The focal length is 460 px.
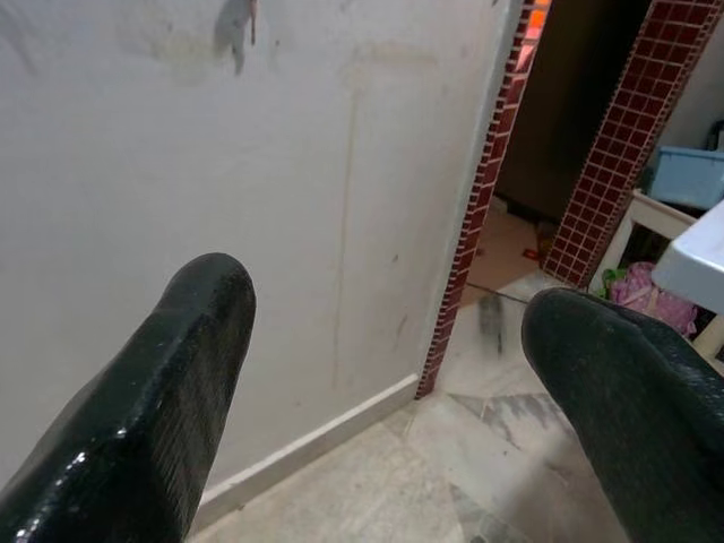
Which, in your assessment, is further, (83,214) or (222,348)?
(83,214)

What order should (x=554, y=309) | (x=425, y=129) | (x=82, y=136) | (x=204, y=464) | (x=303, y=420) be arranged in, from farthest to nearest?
(x=303, y=420)
(x=425, y=129)
(x=82, y=136)
(x=554, y=309)
(x=204, y=464)

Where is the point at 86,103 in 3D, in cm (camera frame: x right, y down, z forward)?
(-25.4, -14.9, 41.3)

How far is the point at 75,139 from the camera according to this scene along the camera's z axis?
0.421 meters

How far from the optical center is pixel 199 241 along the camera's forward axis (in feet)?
1.828

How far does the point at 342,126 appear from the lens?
612 millimetres

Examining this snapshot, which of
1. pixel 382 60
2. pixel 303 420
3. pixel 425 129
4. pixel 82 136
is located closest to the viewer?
pixel 82 136

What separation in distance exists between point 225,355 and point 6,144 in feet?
1.426

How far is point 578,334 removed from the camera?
86mm

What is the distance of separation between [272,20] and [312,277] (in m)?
0.368

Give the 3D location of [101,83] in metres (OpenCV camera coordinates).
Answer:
(-0.240, -0.167, 0.412)

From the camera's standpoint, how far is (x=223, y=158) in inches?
20.65

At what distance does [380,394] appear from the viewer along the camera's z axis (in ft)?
3.451

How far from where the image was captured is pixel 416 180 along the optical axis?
776mm

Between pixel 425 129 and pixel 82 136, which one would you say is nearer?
pixel 82 136

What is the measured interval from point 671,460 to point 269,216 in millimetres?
579

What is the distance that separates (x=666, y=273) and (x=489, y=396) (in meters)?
0.808

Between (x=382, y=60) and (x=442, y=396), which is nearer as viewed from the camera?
(x=382, y=60)

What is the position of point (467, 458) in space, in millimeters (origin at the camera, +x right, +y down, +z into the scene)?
(227, 431, 1033)

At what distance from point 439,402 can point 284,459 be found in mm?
429

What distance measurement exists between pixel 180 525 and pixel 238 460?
84.9 centimetres

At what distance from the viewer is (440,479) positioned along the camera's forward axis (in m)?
0.984

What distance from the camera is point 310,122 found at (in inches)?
22.72
